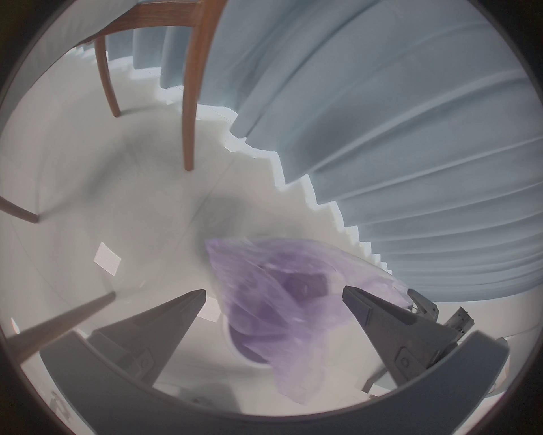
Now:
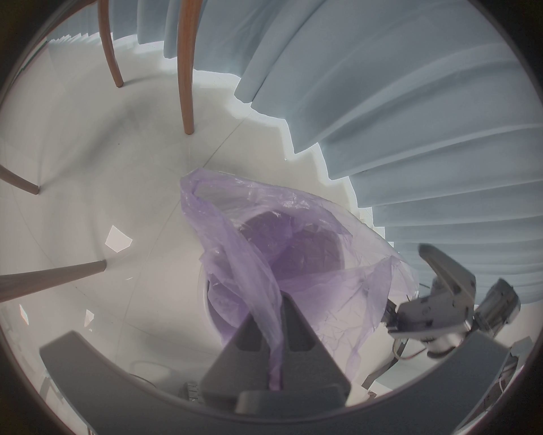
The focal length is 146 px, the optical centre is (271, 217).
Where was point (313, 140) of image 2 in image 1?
[304, 172]
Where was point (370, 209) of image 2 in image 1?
[355, 227]
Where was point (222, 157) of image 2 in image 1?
[221, 191]
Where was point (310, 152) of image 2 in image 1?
[300, 181]
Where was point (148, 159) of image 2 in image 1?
[151, 195]
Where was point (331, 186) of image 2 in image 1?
[319, 210]
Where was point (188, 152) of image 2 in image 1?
[188, 188]
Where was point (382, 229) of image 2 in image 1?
[368, 244]
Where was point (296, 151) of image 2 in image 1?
[287, 182]
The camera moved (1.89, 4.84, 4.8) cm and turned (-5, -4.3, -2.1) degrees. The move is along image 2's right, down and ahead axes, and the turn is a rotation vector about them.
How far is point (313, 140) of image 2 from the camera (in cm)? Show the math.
Match in image 1: (304, 172)
Lens distortion: too large to triangulate
Depth by eye ≈ 38.6 cm
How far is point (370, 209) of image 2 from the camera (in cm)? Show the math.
Match in image 1: (355, 227)
Lens distortion: too large to triangulate
Depth by eye ≈ 65.5 cm
